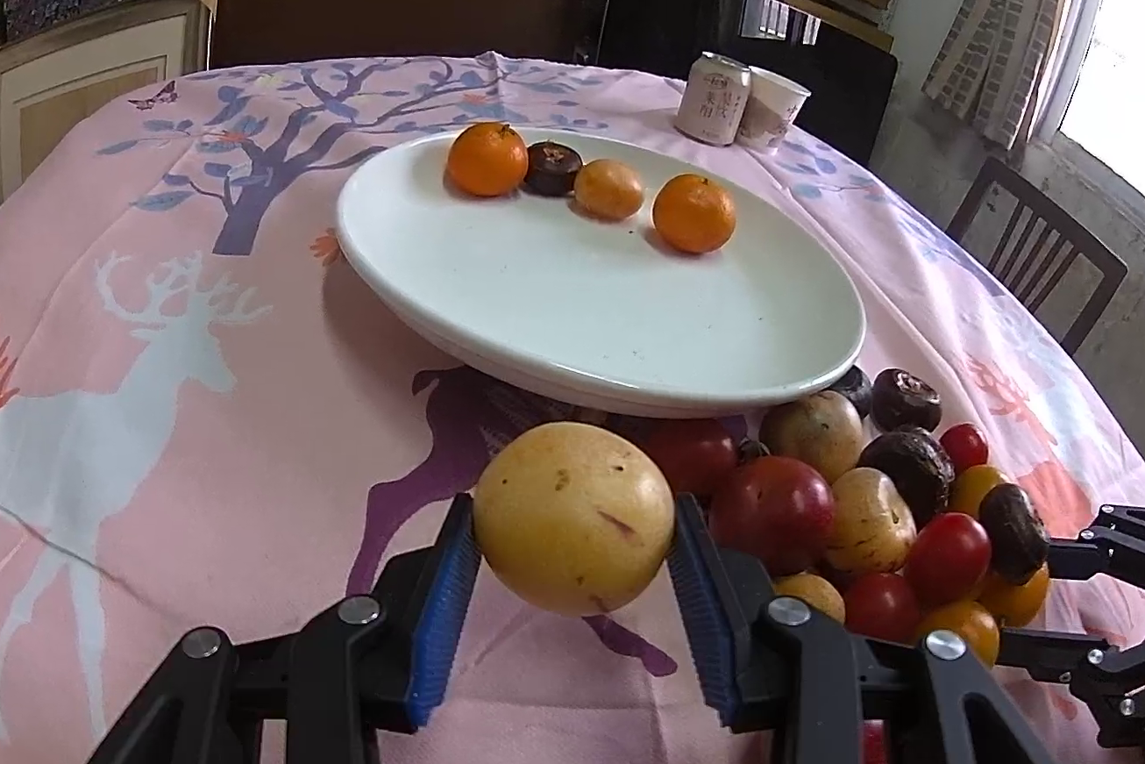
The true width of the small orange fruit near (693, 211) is 1.8 in.
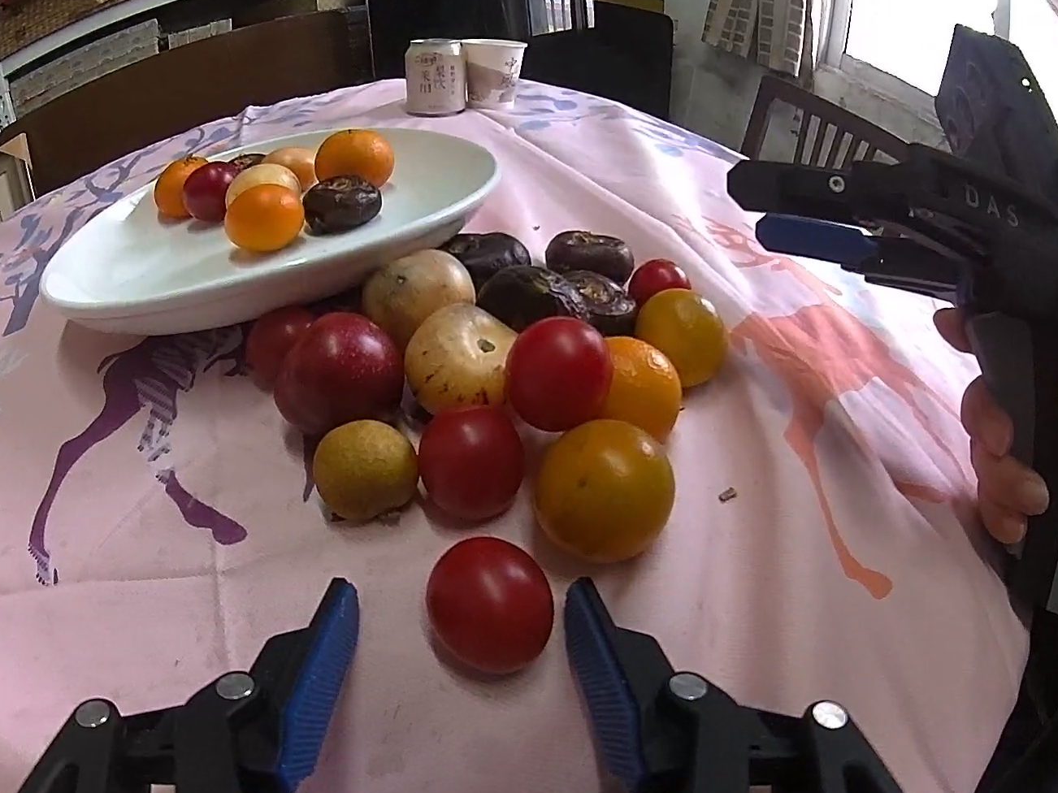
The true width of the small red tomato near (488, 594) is 1.2 in.
